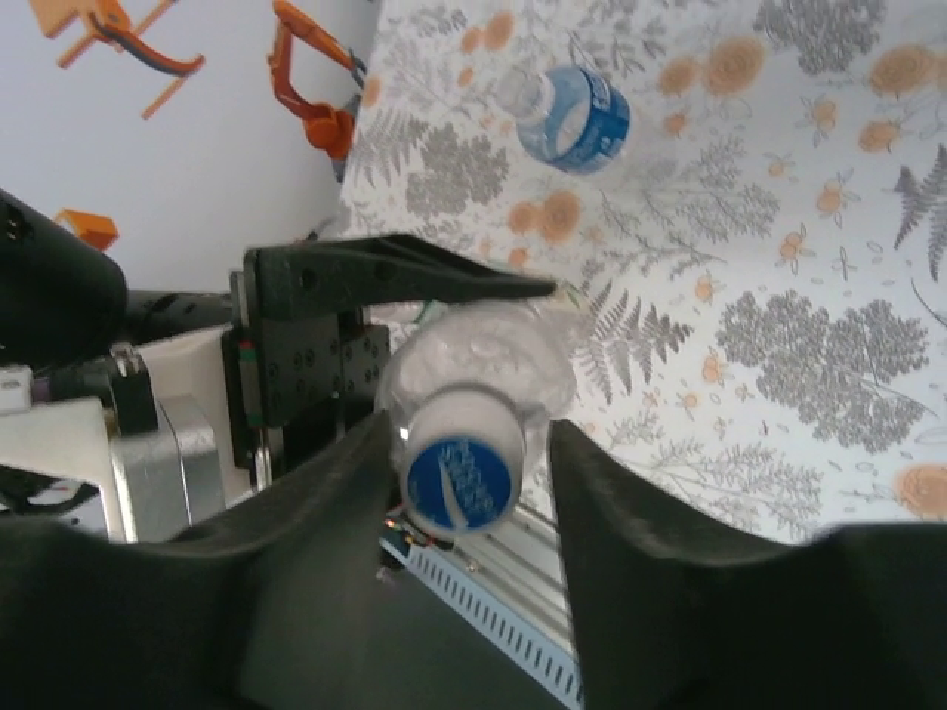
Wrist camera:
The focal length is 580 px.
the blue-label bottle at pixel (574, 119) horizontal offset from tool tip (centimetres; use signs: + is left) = -6
